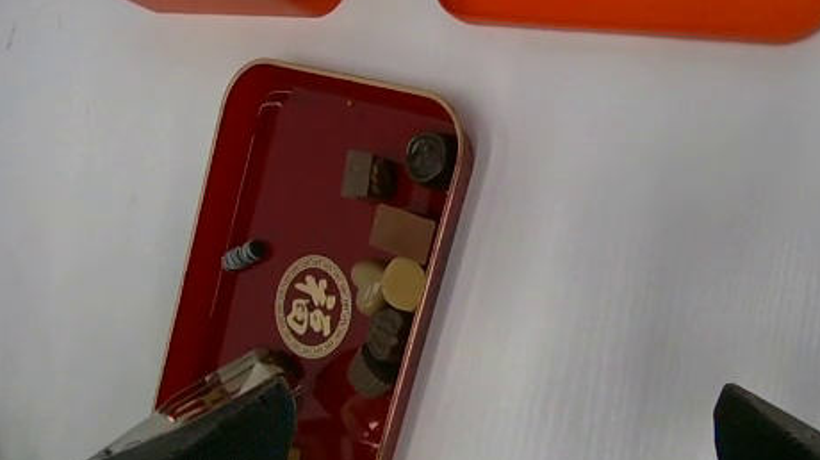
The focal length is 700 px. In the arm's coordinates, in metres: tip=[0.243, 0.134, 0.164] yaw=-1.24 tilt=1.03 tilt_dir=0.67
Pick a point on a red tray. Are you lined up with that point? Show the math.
Red tray: at (291, 122)
Going straight down, the gripper lands at: (690, 379)
Gap right in the picture ≈ -0.219 m
Gap up in the picture ≈ 0.140 m
Picture right, in the arm's axes = (cos(yaw), sin(yaw)) = (cos(-1.24), sin(-1.24)) = (0.325, -0.946)
Picture up, in the arm's axes = (-sin(yaw), cos(yaw)) = (0.946, 0.325)
Move = gap right * picture right + gap up * picture up = -0.219 * (0.325, -0.946) + 0.140 * (0.946, 0.325) = (0.061, 0.253) m
Target = tip + move = (0.243, 0.134) + (0.061, 0.253) = (0.304, 0.387) m
Length of the move = sqrt(0.061^2 + 0.253^2) = 0.260 m
Lined up (within 0.02 m)? 0.260 >= 0.02, so no
